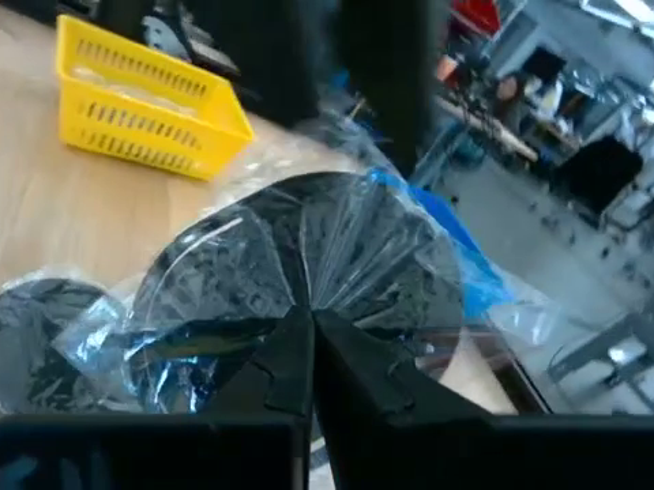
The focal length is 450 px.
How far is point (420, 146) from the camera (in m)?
0.144
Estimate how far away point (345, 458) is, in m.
0.076
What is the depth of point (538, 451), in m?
0.036
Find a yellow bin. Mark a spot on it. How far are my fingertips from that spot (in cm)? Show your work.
Where the fingertips would meet: at (309, 326), depth ≈ 10.9 cm
Yellow bin: at (121, 127), depth ≈ 32.1 cm
Forward = object depth - fingertip depth = 32.1 - 10.9 = 21.2 cm
Right of the fingertips ≈ -11.5 cm
Down from the fingertips ≈ -10.7 cm
Straight-line distance = √(forward² + right² + down²) = √(21.2² + (-11.5)² + (-10.7)²) = 26.4 cm
